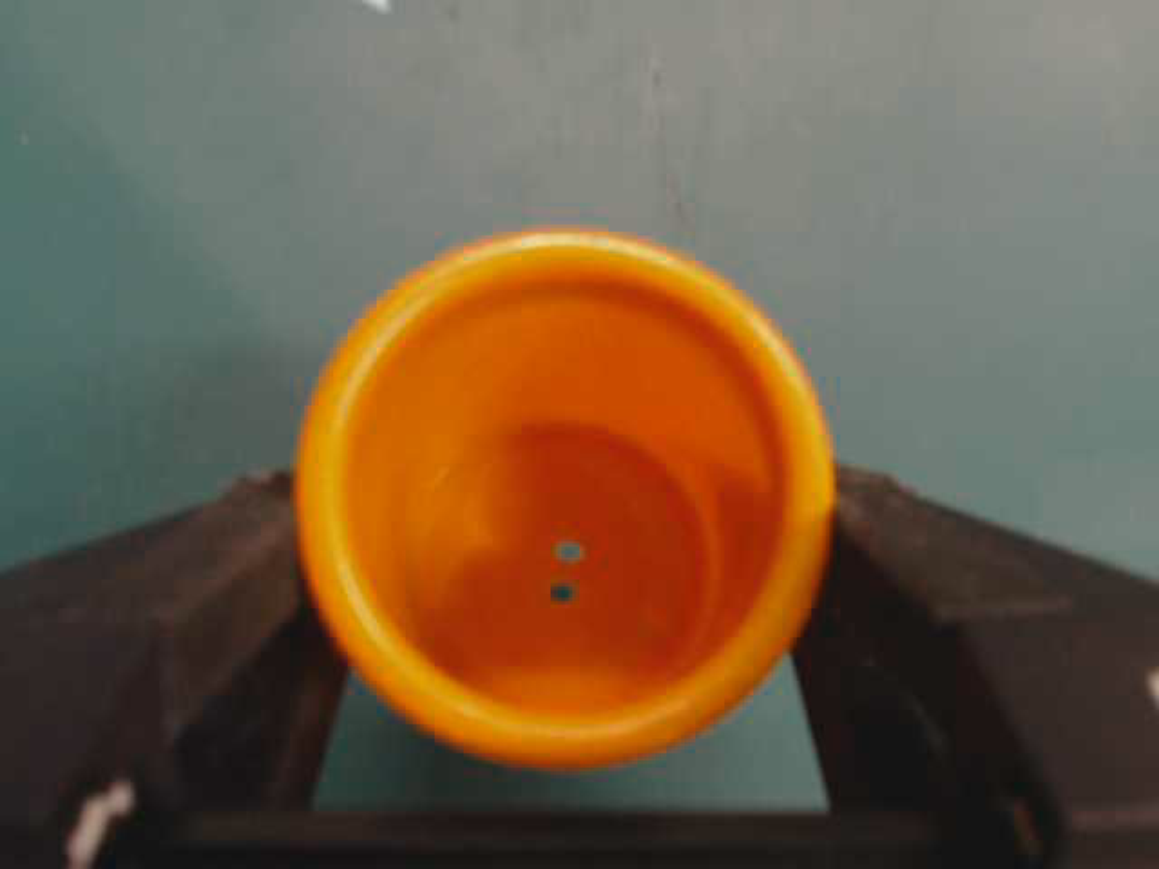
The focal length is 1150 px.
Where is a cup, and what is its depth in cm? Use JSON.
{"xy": [565, 491], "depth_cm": 16.3}
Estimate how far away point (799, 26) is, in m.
0.222
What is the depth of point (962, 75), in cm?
21.8
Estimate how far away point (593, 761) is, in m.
0.110
